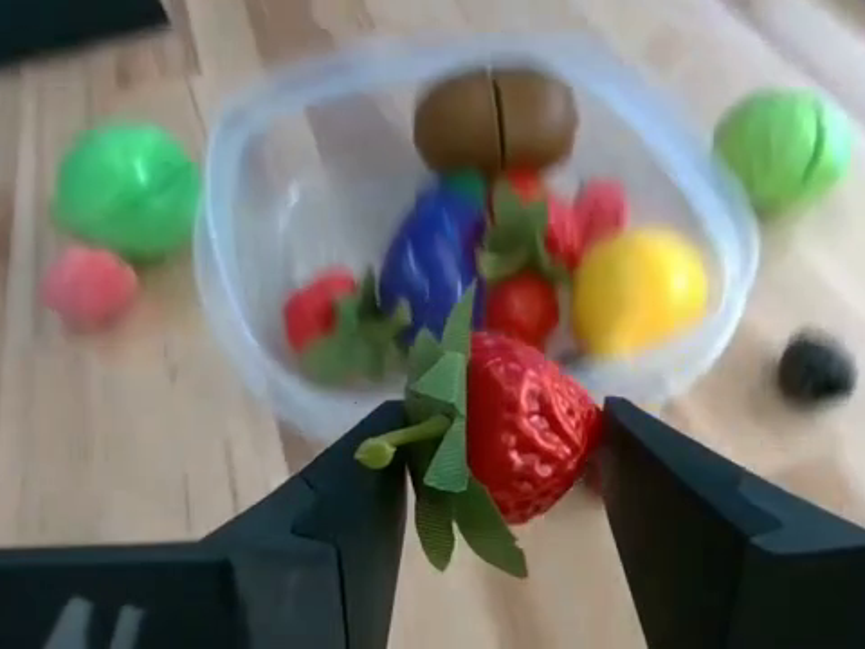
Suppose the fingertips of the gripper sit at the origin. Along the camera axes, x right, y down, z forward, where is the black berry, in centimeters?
[11.0, -0.6, 8.3]

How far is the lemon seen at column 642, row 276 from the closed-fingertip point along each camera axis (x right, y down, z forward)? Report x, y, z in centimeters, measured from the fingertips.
[4.6, -3.4, 6.6]

